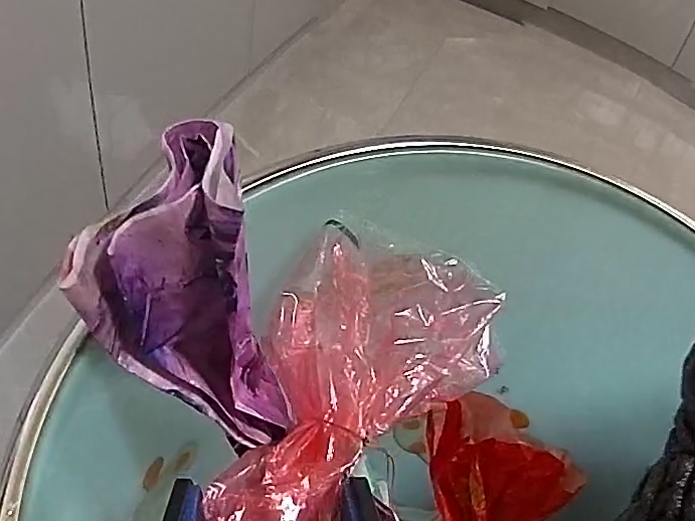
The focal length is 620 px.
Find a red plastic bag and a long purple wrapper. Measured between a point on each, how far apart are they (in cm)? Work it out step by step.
Red plastic bag: pixel (375, 335), depth ≈ 14.1 cm
Long purple wrapper: pixel (157, 281), depth ≈ 10.7 cm
Difference in the image plane ≈ 4.5 cm
Depth difference = 14.1 - 10.7 = 3.4 cm
Straight-line distance = √(difference in the image plane² + depth difference²) = √(4.5² + 3.4²) = 5.6 cm
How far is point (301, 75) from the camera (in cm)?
115.8
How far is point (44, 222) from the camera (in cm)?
69.1
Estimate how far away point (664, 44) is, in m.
1.248
